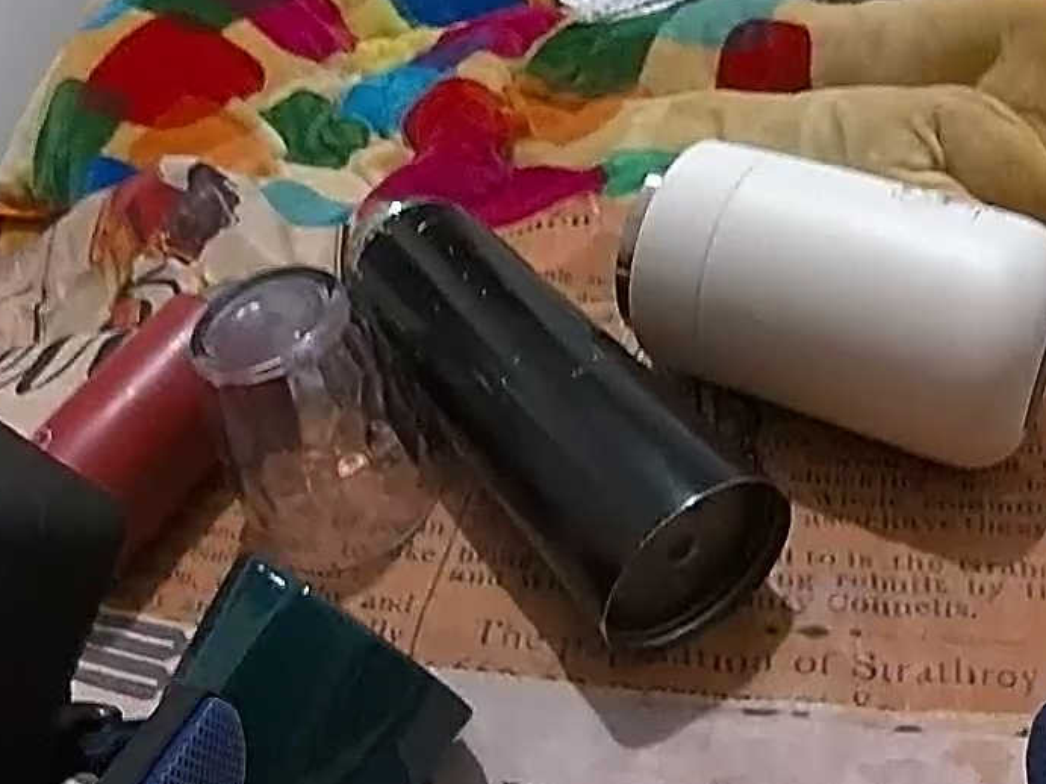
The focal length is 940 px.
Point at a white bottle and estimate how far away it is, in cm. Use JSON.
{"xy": [886, 309], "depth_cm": 26.1}
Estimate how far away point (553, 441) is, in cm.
25.4
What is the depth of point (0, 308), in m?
0.669
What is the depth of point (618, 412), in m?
0.253
